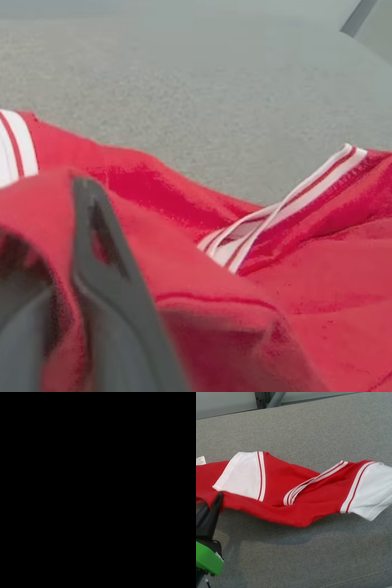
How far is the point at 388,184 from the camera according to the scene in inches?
11.73

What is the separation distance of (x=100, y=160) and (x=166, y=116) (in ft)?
0.40

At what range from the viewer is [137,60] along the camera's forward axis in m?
0.46

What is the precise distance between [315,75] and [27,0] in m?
0.45

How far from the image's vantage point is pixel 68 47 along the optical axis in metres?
0.43

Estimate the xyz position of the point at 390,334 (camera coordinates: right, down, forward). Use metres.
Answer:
(0.075, 0.055, 0.247)

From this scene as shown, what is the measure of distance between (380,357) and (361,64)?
1.510 ft

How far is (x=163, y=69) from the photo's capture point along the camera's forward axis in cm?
46.4

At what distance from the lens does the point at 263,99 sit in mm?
495

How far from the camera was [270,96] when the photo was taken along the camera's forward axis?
1.652 feet

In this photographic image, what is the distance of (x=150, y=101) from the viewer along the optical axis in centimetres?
41.9

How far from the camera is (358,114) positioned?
0.55 metres

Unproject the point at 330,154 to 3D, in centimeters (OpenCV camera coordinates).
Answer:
(10.3, -3.4, 47.6)

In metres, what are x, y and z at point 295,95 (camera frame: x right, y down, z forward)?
(0.086, -0.090, 0.525)

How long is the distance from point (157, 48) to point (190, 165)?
15.3cm

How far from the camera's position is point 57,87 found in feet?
1.25
